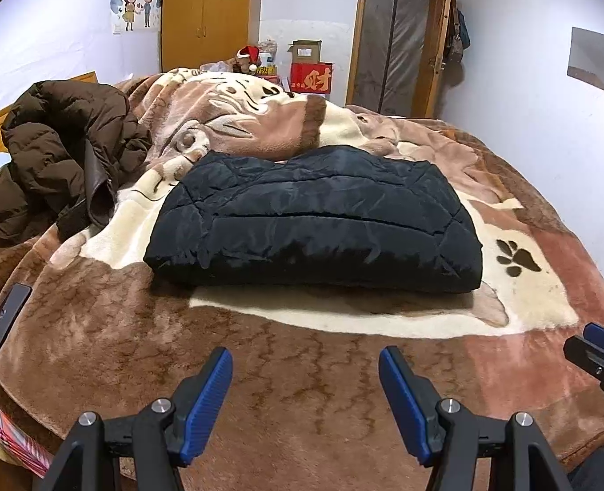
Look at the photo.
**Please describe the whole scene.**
A folded black padded garment lies on a brown and cream blanket with a paw print, spread over what looks like a bed. A dark brown puffy jacket is heaped on the left, and a two-fingered gripper with blue pads reaches in from the bottom. Behind the bed are a wooden cabinet, some boxes including a red one, and a doorway.

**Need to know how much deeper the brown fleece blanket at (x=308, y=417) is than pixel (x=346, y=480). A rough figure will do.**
~6 centimetres.

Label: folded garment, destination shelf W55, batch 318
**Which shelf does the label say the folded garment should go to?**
Shelf W55

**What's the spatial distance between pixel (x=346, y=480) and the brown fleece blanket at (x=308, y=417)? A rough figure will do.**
~8 centimetres.

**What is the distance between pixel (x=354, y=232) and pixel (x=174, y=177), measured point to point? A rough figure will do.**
~48 centimetres.

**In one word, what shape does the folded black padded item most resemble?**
Rectangle

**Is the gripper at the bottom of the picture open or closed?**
The gripper is open, with a wide gap between its two blue-padded fingers.

